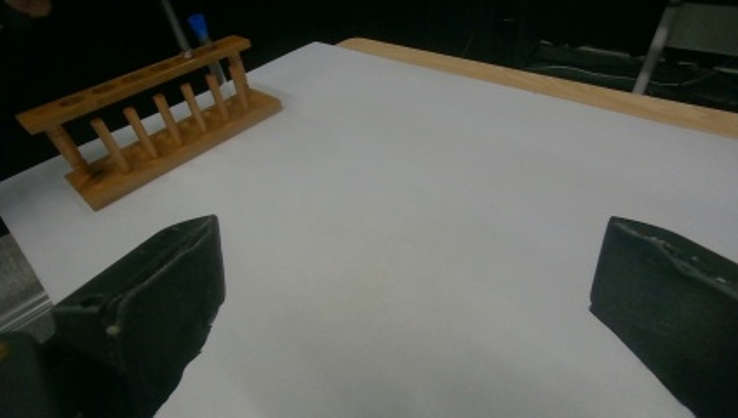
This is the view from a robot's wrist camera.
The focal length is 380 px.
Operator: What depth would a depth sensor at the camera report for pixel (455, 61)?
a. 603 millimeters
b. 1285 millimeters
c. 5840 millimeters
d. 2740 millimeters
Robot: a
Operator: What depth would a depth sensor at the camera report for pixel (587, 195)?
a. 668 millimeters
b. 320 millimeters
Robot: b
Operator: What depth would a depth sensor at the camera report for pixel (460, 352)?
a. 142 millimeters
b. 230 millimeters
Robot: b
